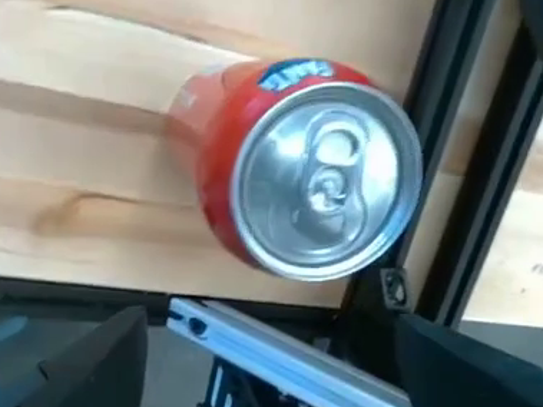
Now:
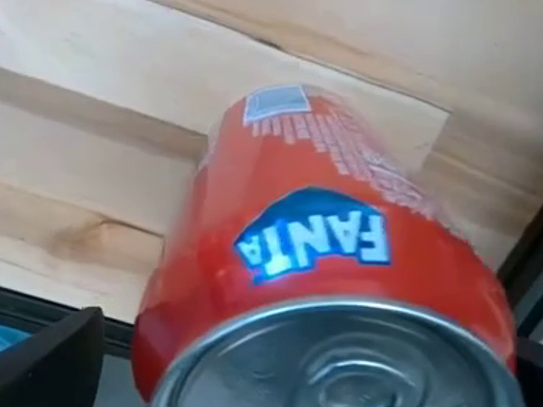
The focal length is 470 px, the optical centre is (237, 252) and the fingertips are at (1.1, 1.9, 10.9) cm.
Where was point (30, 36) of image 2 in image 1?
[11, 49]
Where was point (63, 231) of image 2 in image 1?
[45, 211]
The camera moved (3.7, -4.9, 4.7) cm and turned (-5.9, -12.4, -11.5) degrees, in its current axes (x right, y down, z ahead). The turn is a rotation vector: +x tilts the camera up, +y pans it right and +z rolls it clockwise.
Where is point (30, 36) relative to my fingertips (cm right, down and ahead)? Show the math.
In image 1: (11, 49)
Lens distortion: small
Corrected for the turn = (11, 49) rotated by (5.9, 12.4, 11.5) degrees = (165, -26)
Parallax in x = 165 − 30 = 135 px
Pixels from centre = 165 − 237 = -72 px
Depth = (focal length × move right − pixels from centre × move ahead) ÷ parallax = (470 × 3.7 − (-72) × 4.7) ÷ 135 = (1739 − (-338.4)) ÷ 135 = 2077.4 ÷ 135 = 15.4 cm
Right of the camera ≈ -6.9 cm
Down from the camera ≈ -7.2 cm
Offset = (right, down, depth) − fingertips = (-6.9, -7.2, 15.4) − (1.1, 1.9, 10.9) = (-8.0, -9.1, 4.5) cm
Between the fingers? no
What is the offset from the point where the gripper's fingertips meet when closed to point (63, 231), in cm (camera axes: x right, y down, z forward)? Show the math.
In image 1: (45, 211)
Lens distortion: small
Corrected for the turn = (45, 211) rotated by (5.9, 12.4, 11.5) degrees = (169, 139)
Parallax in x = 169 − 63 = 106 px
Pixels from centre = 169 − 237 = -68 px
Depth = (focal length × move right − pixels from centre × move ahead) ÷ parallax = (470 × 3.7 − (-68) × 4.7) ÷ 106 = (1739 − (-319.6)) ÷ 106 = 2058.6 ÷ 106 = 19.4 cm
Right of the camera = (x − centre x) × depth ÷ focal length = (63 − 237) × 19.4 ÷ 470 = -7.2 cm
Down from the camera = (y − centre y) × depth ÷ focal length = (231 − 252) × 19.4 ÷ 470 = -0.9 cm
Offset = (right, down, depth) − fingertips = (-7.2, -0.9, 19.4) − (1.1, 1.9, 10.9) = (-8.3, -2.8, 8.5) cm
Between the fingers? no
